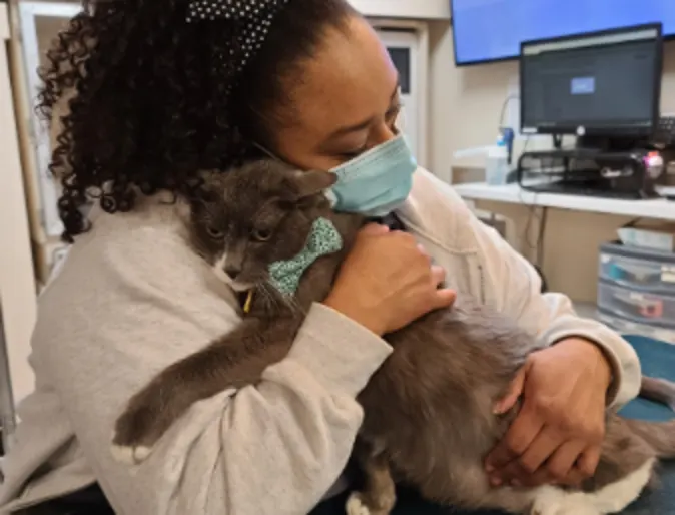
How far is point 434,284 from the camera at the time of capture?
1022 millimetres

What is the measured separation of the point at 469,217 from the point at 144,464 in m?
0.75

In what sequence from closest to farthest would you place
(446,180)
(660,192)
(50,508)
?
1. (50,508)
2. (660,192)
3. (446,180)

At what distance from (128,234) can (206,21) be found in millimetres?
323

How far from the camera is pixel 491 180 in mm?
3098

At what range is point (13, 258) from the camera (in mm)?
2398

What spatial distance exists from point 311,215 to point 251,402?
35cm

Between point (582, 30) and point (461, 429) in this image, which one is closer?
point (461, 429)

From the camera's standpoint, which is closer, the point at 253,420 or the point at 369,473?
the point at 253,420

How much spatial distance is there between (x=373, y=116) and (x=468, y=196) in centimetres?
214

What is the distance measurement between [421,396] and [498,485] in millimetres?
178

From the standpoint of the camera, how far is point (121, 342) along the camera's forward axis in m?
0.81

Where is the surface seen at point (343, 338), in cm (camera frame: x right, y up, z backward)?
(1, -10, -84)

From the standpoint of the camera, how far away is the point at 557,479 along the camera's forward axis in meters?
1.01

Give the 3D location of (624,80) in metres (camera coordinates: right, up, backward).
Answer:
(1.03, 0.64, -2.45)

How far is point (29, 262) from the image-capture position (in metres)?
2.44

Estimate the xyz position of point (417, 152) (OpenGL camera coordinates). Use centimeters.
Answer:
(43, 56, -365)

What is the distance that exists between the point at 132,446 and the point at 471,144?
2.97 meters

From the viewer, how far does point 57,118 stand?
1.11 metres

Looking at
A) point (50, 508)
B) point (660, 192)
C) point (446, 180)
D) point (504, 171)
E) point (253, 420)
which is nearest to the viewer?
point (253, 420)

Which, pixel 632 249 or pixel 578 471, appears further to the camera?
pixel 632 249

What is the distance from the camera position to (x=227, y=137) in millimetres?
1018

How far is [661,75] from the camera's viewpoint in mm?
2395
